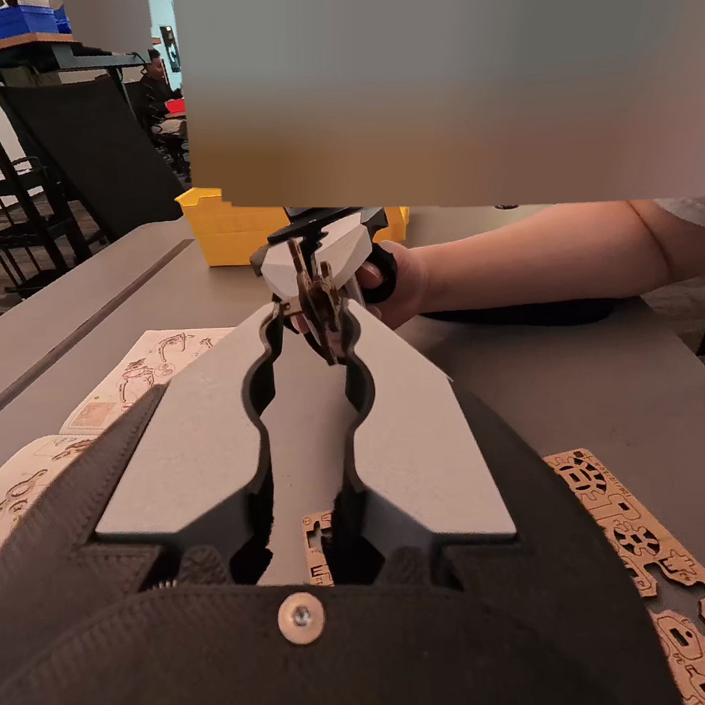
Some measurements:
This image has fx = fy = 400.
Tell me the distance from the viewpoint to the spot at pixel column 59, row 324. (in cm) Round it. ~46 cm
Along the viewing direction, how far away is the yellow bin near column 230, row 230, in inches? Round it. ~20 in
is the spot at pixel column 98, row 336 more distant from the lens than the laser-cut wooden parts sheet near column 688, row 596 Yes
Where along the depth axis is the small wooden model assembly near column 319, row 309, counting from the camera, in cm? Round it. ~15 cm
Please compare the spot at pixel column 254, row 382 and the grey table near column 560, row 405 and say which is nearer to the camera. The spot at pixel column 254, row 382
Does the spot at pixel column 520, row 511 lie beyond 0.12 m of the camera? No
